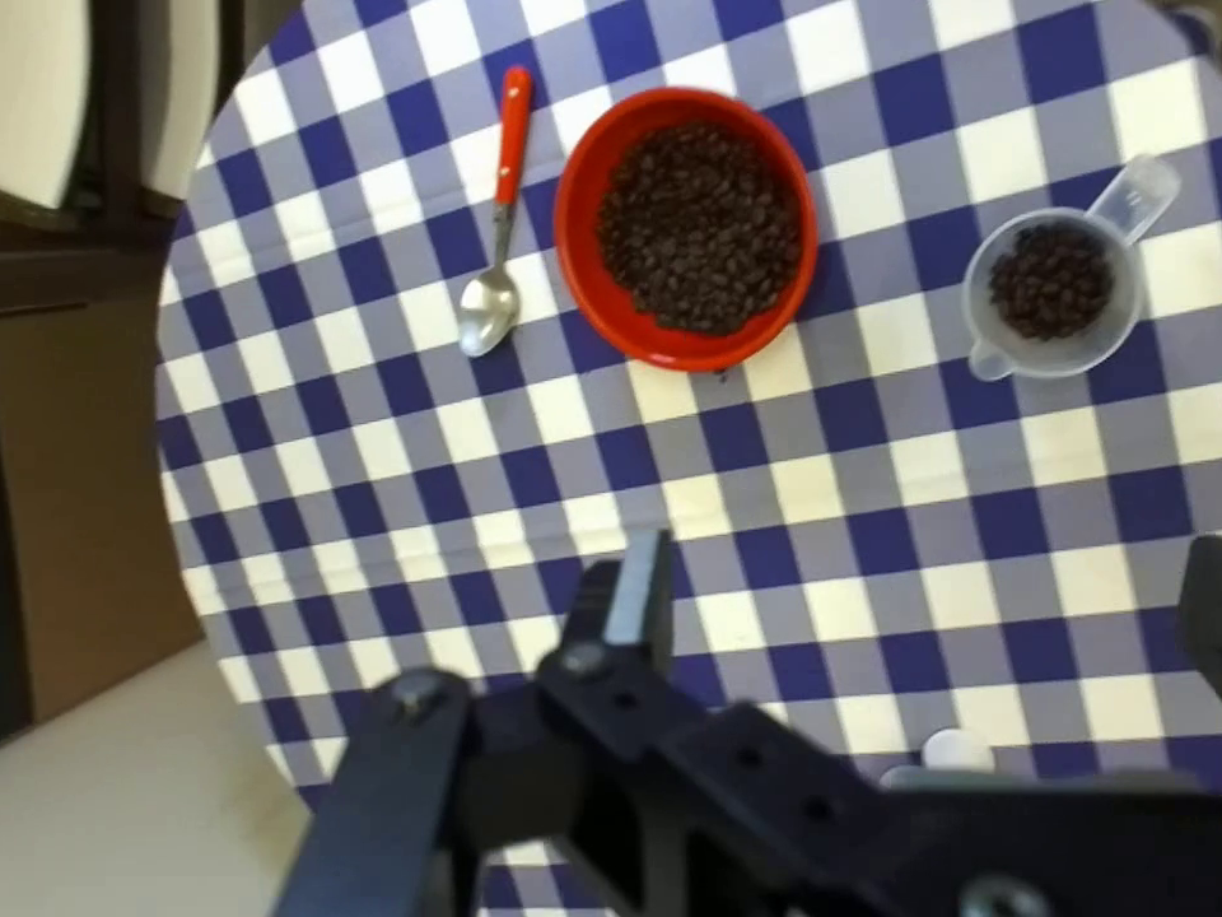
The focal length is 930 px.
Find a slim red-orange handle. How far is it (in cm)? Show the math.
Position in the image: (518, 80)
Edges: (504, 203), (519, 67)
Size in pixels = √((519 - 504)² + (203 - 67)²) = 137 px
Physical size ≈ 8.6 cm
Depth = focal length · physical size / size in pixels = 930 · 8.6 / 137 = 58.4 cm
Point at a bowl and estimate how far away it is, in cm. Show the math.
Position in the image: (653, 110)
Edges: (686, 89), (686, 369)
Size in pixels = 369 - 89 = 280 px
Physical size ≈ 15.7 cm
Depth = focal length · physical size / size in pixels = 930 · 15.7 / 280 = 52.1 cm
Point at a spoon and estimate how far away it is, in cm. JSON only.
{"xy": [489, 301], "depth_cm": 64.9}
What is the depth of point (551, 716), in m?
0.11
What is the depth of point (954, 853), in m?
0.08
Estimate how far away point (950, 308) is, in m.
0.55
